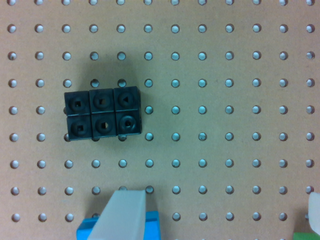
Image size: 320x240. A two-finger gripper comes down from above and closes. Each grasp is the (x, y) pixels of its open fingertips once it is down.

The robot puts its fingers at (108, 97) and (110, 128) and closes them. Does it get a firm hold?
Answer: No

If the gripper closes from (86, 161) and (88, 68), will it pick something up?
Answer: Yes

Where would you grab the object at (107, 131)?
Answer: [[104, 78], [111, 147]]

